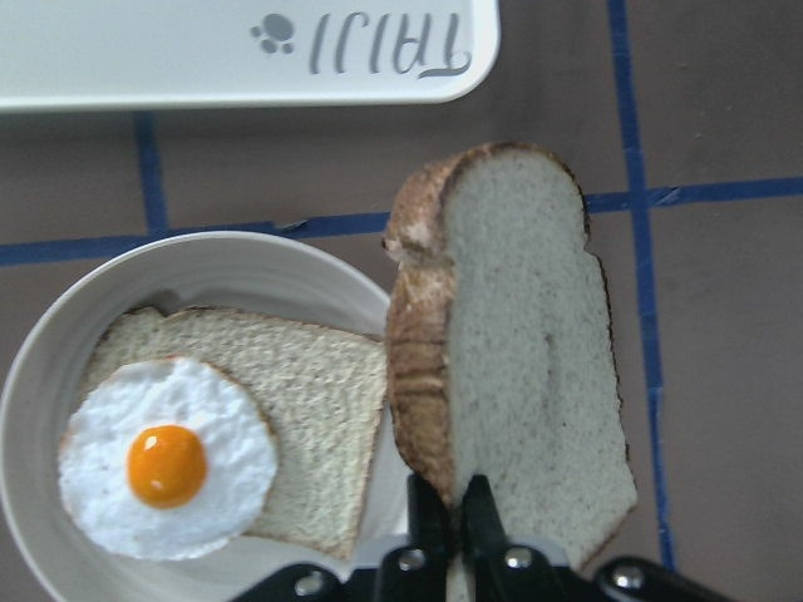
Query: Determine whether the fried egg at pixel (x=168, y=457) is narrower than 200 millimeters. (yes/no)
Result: Yes
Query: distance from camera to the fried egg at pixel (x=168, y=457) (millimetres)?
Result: About 252 millimeters
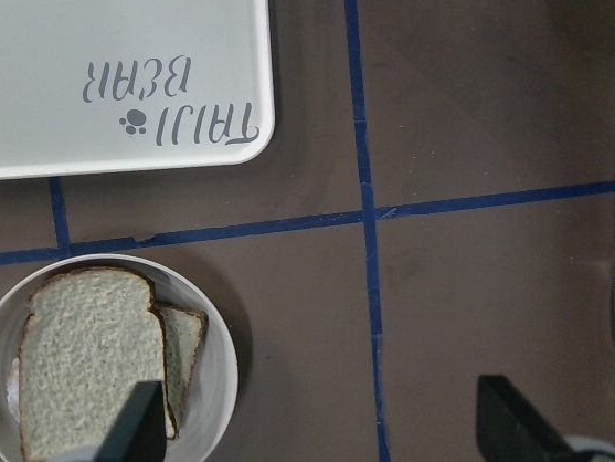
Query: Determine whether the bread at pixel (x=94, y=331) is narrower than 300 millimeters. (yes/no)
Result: Yes
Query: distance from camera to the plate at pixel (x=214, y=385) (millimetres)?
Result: About 422 millimeters
